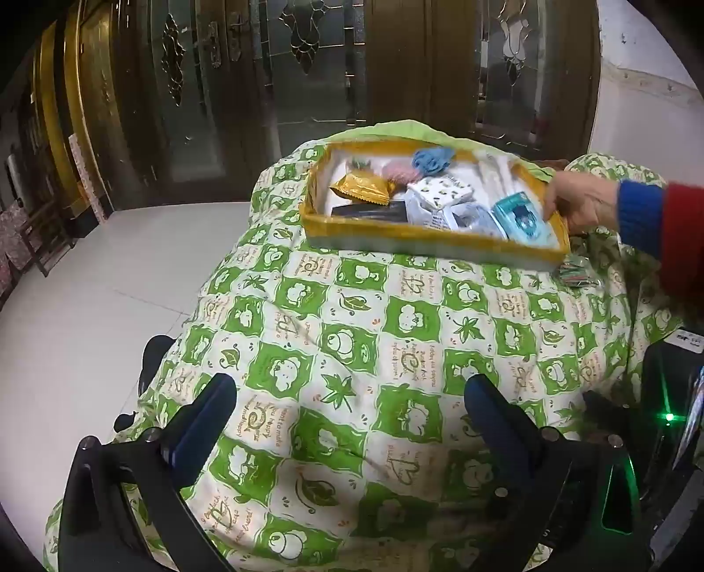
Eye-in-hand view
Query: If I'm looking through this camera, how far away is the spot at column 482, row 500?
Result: It's about 4.5 inches away.
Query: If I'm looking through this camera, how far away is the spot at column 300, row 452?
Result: It's about 5.4 inches away.
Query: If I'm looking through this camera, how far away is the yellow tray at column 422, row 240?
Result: It's about 9.7 inches away.
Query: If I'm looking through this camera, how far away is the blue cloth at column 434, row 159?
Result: It's about 13.8 inches away.
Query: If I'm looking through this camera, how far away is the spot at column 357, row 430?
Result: It's about 6.1 inches away.
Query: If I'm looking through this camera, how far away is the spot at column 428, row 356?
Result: It's about 7.6 inches away.
